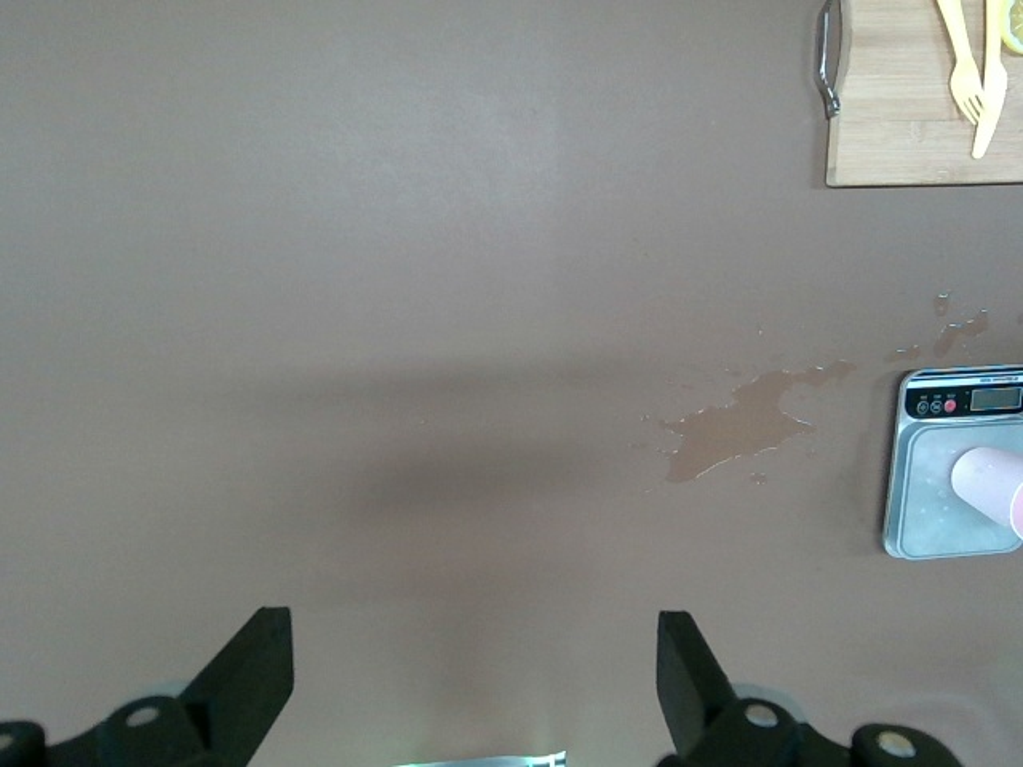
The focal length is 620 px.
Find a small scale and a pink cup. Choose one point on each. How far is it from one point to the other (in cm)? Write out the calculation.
Small scale: pixel (956, 411), depth ≈ 61.5 cm
Pink cup: pixel (985, 472), depth ≈ 57.9 cm
Offset across the image ≈ 5.6 cm
Depth offset = 61.5 - 57.9 = 3.6 cm
Total distance = √(offset across the image² + depth offset²) = √(5.6² + 3.6²) = 6.7 cm
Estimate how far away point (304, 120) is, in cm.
51.8
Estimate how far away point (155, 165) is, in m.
0.515
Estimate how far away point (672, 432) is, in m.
0.614
